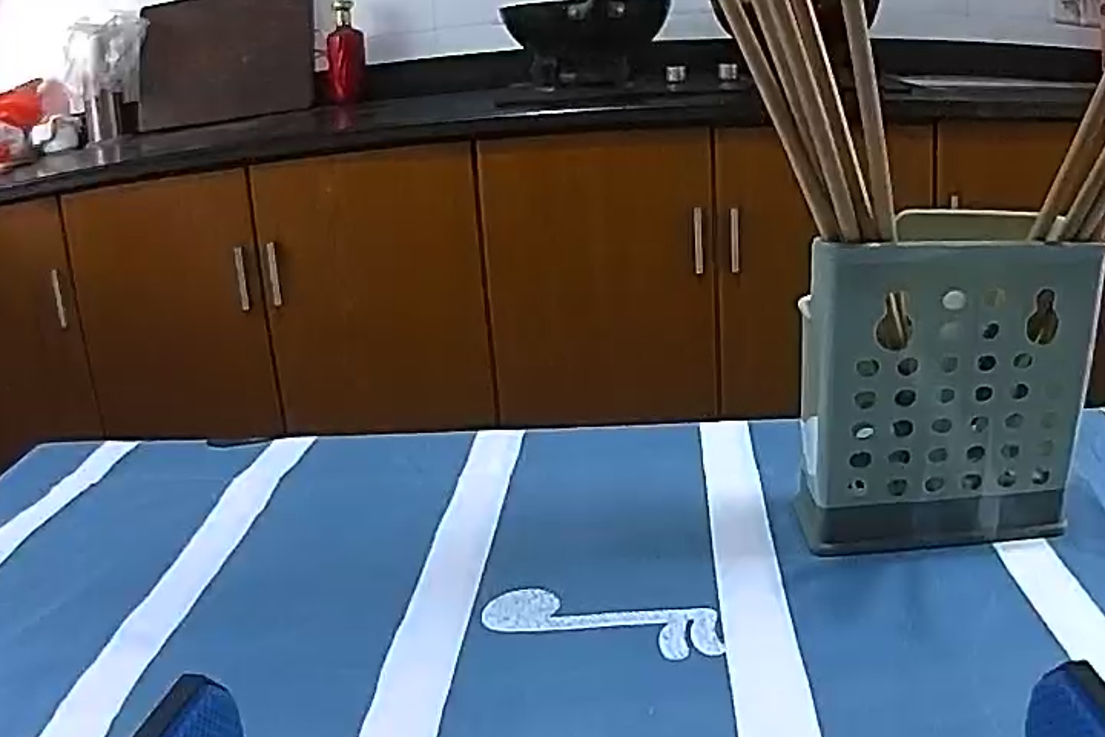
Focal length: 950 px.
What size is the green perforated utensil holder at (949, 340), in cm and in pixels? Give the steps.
Real span ~ 15.7 cm
Edges: (949, 542), (957, 211)
Span in the image = sqrt((957 - 949)**2 + (542 - 211)**2) = 331 px
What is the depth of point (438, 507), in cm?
48.5
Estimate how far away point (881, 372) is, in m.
0.394
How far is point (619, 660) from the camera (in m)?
0.357
